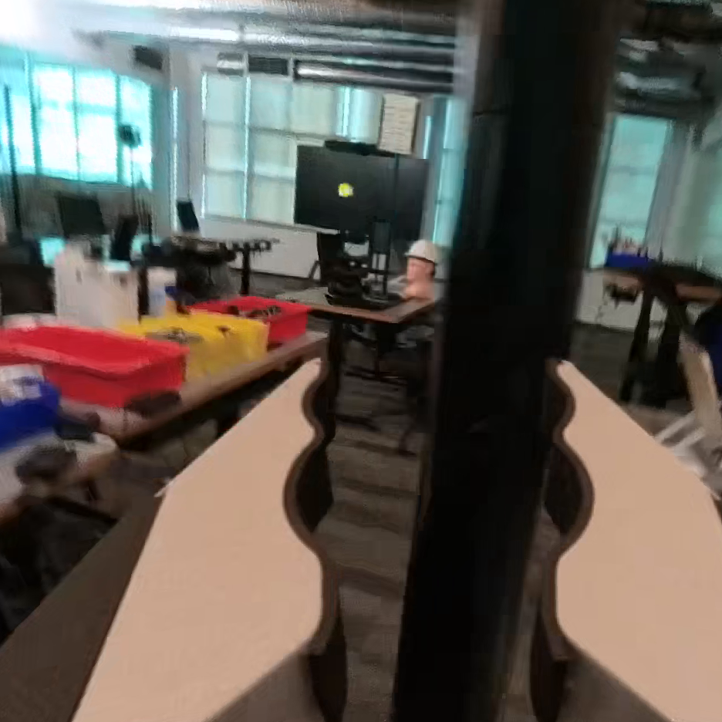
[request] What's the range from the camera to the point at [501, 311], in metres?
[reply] About 0.204 m from the camera.
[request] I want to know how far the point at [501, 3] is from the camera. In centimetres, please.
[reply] Close to 19.2 cm.
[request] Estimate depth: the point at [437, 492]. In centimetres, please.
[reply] Depth: 22.3 cm.
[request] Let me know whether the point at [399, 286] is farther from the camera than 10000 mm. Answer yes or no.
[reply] No.
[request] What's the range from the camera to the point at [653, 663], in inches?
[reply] Estimated at 2.4 in.
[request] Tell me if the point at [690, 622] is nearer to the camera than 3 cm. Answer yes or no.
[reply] No.
